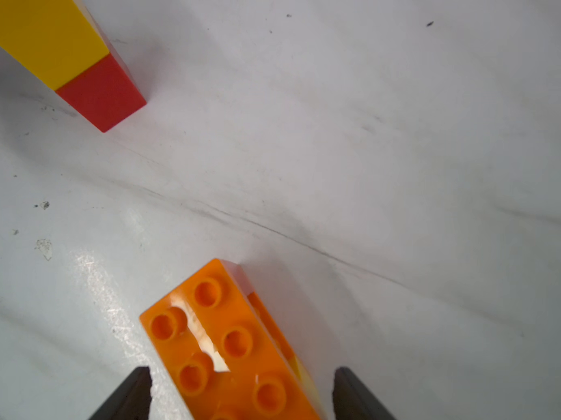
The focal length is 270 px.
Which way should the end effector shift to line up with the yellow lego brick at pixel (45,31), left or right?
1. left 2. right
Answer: 1
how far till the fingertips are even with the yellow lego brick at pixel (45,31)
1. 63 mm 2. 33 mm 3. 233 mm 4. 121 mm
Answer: 1
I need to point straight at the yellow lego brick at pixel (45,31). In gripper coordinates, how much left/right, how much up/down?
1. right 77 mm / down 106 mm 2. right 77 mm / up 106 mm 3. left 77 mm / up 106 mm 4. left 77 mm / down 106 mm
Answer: 3
